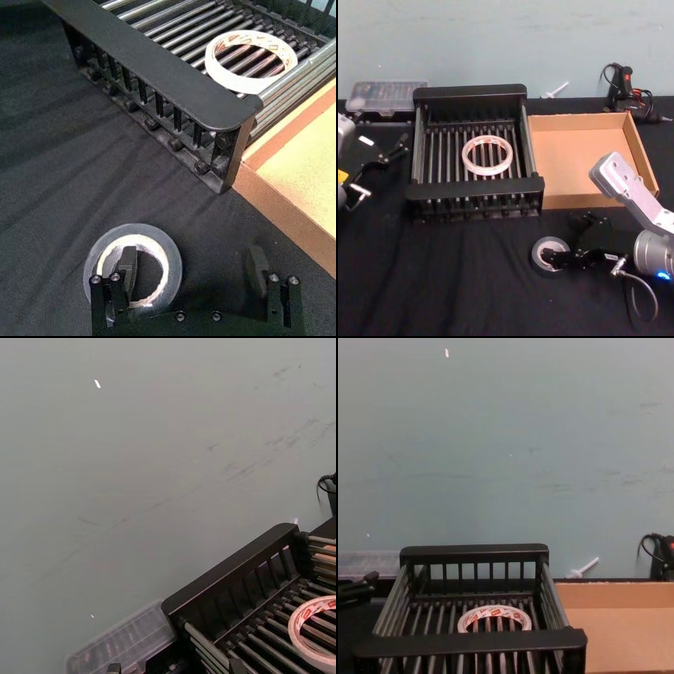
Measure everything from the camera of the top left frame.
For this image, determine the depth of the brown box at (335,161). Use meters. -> 0.232 m
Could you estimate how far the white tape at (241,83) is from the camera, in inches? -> 10.3 in
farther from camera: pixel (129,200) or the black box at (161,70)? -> pixel (129,200)
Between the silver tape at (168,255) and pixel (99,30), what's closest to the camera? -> the silver tape at (168,255)
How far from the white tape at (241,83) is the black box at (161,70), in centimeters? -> 11.8 cm
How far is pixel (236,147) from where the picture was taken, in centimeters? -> 16.6 cm
